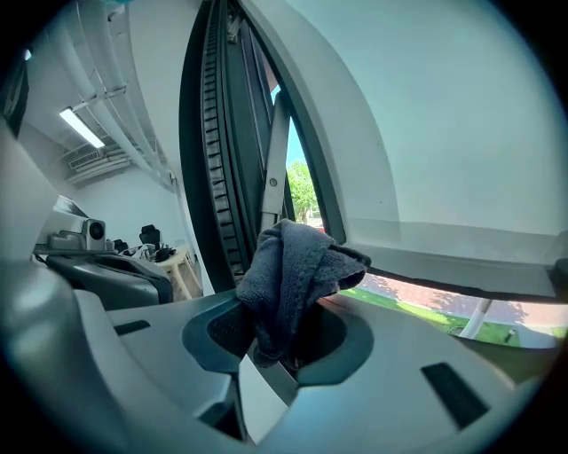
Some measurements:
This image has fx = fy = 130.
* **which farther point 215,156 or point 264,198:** point 264,198
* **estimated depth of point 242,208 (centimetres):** 14
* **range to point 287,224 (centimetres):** 11
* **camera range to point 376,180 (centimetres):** 16
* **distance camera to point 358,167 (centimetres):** 17
